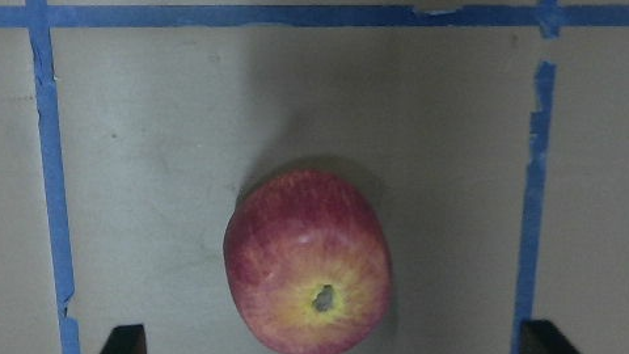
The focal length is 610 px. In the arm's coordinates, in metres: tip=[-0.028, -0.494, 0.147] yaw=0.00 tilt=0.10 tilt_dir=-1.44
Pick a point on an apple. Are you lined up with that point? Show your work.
Apple: pixel (305, 249)
Where the gripper would land: (309, 204)
Gap right in the image ≈ -0.002 m
Gap up in the image ≈ -0.014 m
Image right, in the arm's axes = (cos(yaw), sin(yaw)) = (cos(0.00), sin(0.00)) = (1.000, 0.000)
Image up, in the arm's axes = (-sin(yaw), cos(yaw)) = (0.000, 1.000)
Move = gap right × image right + gap up × image up = -0.002 × (1.000, 0.000) + (-0.014) × (0.000, 1.000) = (-0.002, -0.014) m
New position = tip + move = (-0.028, -0.494) + (-0.002, -0.014) = (-0.030, -0.508) m
Length of the move = √((-0.002)² + (-0.014)²) = 0.014 m
Lined up (within 0.02 m)? 0.014 < 0.02, so yes
